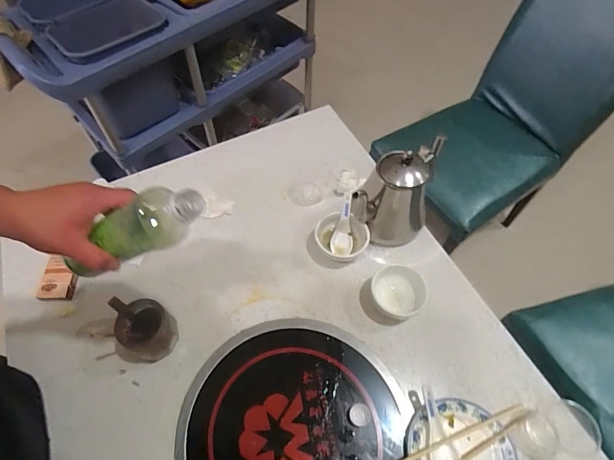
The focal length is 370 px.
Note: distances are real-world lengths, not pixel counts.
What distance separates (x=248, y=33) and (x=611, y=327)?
1403 mm

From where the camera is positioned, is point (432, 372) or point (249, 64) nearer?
point (432, 372)

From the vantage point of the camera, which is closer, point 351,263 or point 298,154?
point 351,263

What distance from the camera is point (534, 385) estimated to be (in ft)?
2.02

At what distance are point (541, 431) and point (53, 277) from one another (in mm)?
837

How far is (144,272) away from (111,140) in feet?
1.68

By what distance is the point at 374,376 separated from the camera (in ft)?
2.04

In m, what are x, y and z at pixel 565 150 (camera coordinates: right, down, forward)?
(0.819, -0.254, 1.268)

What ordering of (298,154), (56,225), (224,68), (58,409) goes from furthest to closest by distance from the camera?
(224,68) → (298,154) → (58,409) → (56,225)

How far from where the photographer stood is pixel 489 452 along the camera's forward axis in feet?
1.83

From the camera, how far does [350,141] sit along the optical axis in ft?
2.77

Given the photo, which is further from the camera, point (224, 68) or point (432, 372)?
point (224, 68)

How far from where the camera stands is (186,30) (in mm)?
974

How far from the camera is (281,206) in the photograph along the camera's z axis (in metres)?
0.79

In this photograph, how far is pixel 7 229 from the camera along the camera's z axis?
345 millimetres

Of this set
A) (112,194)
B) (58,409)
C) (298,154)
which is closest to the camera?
(112,194)

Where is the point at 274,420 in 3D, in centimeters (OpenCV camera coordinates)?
(-5.2, 29.7, 57.6)

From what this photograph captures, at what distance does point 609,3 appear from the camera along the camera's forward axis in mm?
955

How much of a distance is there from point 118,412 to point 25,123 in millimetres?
2002

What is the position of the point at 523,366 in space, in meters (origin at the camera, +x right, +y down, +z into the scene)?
(0.348, 0.222, 0.636)

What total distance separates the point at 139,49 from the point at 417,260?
848 mm

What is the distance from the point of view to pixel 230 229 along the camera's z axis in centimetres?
75.2

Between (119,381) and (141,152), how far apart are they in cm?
75.1
